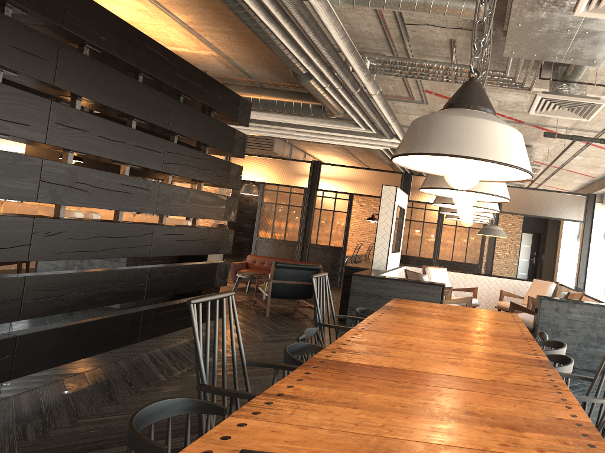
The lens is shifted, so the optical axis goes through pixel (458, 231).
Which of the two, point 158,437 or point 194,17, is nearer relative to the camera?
point 158,437

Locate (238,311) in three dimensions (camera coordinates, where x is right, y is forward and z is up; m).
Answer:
(-3.17, 7.09, -1.16)

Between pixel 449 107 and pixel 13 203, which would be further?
pixel 13 203

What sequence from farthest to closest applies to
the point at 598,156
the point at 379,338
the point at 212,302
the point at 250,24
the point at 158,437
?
1. the point at 598,156
2. the point at 212,302
3. the point at 250,24
4. the point at 158,437
5. the point at 379,338

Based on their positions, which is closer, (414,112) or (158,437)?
(158,437)

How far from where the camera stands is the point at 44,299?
334 centimetres

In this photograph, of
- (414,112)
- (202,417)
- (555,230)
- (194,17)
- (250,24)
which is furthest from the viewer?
(555,230)

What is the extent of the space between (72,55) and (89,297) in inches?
69.4

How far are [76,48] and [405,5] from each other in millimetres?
2522

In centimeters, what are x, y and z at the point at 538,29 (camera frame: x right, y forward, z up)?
(53, 330, 136)

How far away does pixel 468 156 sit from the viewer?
3.49 feet

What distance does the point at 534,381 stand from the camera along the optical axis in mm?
2230

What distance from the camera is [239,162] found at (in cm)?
1057

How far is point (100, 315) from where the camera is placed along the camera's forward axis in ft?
13.0

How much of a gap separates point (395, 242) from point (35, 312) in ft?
16.5

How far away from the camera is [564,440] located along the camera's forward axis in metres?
1.55

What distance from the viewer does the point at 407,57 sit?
477 centimetres

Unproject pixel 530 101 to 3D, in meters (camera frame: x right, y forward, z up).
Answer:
(0.83, 5.69, 1.50)

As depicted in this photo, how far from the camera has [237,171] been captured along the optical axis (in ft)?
19.1

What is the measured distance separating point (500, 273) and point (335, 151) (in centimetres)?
651

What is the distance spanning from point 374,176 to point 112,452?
8165mm

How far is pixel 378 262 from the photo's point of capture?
7.40m

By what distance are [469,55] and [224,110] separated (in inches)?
110
